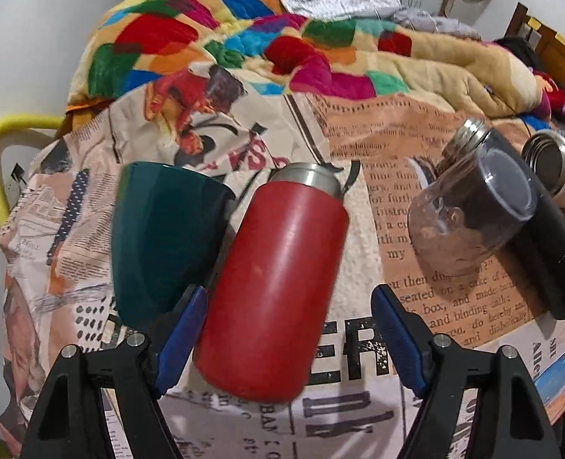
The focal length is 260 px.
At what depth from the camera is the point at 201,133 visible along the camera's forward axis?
0.949 feet

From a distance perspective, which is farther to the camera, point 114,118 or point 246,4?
point 246,4

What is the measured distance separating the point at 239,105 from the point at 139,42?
0.290m

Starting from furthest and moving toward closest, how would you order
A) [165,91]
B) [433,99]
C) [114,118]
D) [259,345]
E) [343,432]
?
[433,99]
[114,118]
[165,91]
[343,432]
[259,345]

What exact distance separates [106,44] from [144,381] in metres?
0.606

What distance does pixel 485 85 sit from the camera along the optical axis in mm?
387

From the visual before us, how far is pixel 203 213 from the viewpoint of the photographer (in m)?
0.125

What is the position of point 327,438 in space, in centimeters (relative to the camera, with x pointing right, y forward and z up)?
(2.8, 12.4, -13.6)

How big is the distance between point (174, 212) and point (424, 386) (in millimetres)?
124

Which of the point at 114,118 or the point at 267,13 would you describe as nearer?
the point at 114,118

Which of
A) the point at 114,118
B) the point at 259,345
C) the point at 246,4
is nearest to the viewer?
the point at 259,345

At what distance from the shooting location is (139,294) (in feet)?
0.371

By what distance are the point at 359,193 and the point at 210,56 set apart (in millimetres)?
422

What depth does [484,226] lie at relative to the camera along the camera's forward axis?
11.4cm

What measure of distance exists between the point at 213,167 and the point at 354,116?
0.221 metres

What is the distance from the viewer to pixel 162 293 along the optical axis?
11.7 centimetres

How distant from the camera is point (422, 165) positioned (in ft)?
0.672

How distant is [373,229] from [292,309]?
100 millimetres

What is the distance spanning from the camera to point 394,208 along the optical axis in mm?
187

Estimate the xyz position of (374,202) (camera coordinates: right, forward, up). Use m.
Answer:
(0.071, 0.190, 0.021)

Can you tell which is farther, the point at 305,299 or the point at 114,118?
the point at 114,118

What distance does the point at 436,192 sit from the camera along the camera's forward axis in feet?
0.490

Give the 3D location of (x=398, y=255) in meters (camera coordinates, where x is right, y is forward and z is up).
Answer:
(0.084, 0.173, -0.019)
